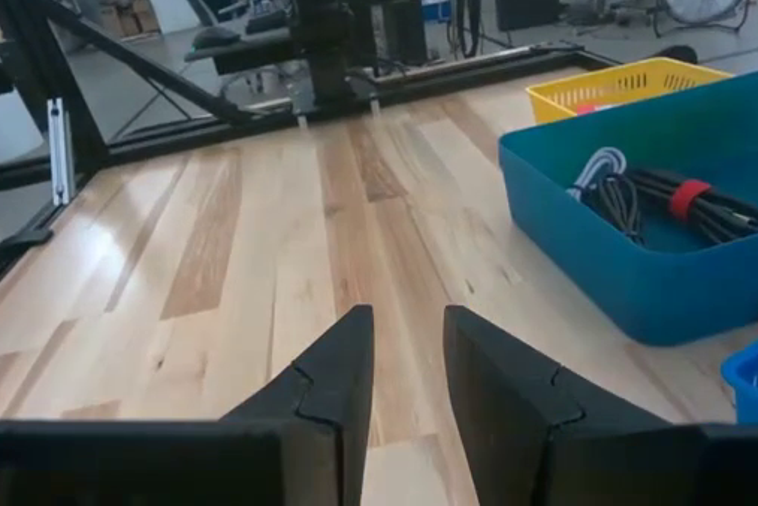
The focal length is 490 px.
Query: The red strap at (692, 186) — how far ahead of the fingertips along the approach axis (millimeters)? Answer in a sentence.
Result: Depth-wise, along the approach, the red strap at (692, 186) lies in front of the fingers by 230mm.
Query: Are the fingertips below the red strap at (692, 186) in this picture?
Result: Yes.
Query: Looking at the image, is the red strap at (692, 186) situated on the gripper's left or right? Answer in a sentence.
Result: Relative to the gripper, the red strap at (692, 186) is on the right.
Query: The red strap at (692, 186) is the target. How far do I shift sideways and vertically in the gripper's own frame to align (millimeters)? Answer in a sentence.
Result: The in-plane displacement from the gripper axis to the red strap at (692, 186) amounts to 216mm right and 26mm down.
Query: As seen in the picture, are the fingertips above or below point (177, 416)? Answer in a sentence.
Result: In the picture, the fingertips are above point (177, 416).
